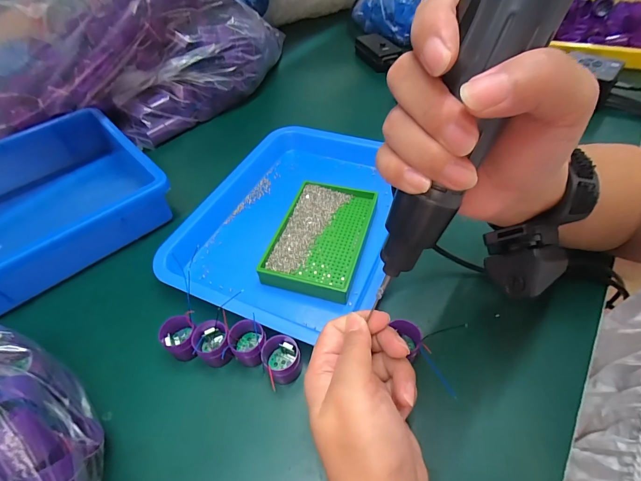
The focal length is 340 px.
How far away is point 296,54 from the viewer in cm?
73.5

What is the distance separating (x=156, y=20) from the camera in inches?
18.83

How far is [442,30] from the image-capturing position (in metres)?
0.131

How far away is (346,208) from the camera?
388 mm

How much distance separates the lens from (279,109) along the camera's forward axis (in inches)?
26.73

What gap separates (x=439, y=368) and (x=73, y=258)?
0.375 metres

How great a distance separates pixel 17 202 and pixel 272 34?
514 mm

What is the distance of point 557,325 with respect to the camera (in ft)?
0.983

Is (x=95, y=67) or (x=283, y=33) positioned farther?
(x=283, y=33)

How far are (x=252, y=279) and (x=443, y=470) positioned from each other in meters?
0.226

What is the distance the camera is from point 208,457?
261 mm

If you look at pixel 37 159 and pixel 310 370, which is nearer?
pixel 310 370

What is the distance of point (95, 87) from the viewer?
50.3 centimetres

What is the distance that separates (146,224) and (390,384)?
314mm

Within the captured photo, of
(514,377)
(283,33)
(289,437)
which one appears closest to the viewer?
(289,437)

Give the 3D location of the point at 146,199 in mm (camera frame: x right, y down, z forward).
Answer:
(-186, -44, 369)

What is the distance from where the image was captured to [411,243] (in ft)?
0.614

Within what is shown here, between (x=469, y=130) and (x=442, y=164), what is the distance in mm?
17

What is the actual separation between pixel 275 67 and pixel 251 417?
2.106 feet

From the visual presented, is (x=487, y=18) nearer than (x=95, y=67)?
Yes

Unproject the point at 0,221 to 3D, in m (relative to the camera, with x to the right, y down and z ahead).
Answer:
(-0.408, -0.024, 0.439)

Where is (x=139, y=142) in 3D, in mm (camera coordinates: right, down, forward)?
(-267, -144, 509)

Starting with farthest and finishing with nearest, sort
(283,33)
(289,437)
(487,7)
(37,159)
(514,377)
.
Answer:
(283,33), (37,159), (514,377), (289,437), (487,7)
